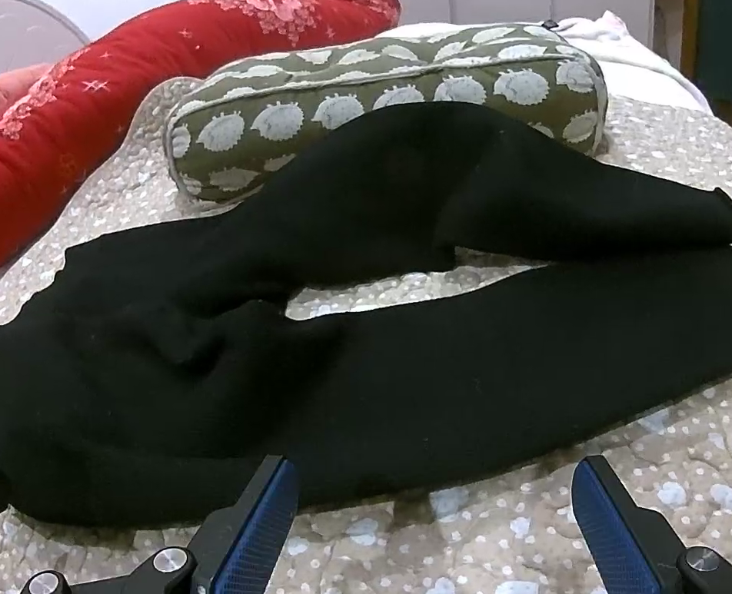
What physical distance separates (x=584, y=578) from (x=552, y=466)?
0.05m

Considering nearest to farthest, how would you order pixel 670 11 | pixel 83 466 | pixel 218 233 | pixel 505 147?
1. pixel 83 466
2. pixel 505 147
3. pixel 218 233
4. pixel 670 11

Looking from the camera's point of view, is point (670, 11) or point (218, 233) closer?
point (218, 233)

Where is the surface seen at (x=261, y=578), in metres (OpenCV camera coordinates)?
(-0.024, 0.058, 0.086)

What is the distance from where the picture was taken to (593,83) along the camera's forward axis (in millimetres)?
341

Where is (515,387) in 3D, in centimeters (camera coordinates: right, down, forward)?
(6.2, 3.8, 19.0)

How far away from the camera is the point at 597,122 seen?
14.37 inches

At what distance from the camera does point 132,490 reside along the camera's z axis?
0.561ft

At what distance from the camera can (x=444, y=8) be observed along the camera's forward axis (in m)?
1.79

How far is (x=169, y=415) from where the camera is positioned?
0.20m

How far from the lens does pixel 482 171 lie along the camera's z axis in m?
0.27

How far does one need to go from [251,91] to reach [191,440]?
0.31m

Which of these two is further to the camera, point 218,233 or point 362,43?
point 362,43

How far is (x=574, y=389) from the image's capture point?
0.18 metres

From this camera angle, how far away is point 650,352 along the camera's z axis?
18.4 cm

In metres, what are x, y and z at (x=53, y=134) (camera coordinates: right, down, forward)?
(-0.403, -0.213, 0.484)

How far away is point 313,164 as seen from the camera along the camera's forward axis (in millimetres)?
302

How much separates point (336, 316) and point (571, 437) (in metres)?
0.13

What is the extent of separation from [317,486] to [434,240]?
0.544 feet

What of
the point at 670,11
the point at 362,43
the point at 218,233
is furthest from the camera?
the point at 670,11

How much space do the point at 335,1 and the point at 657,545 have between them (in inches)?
48.01

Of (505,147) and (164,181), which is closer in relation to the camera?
(505,147)

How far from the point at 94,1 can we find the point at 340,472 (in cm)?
214.8
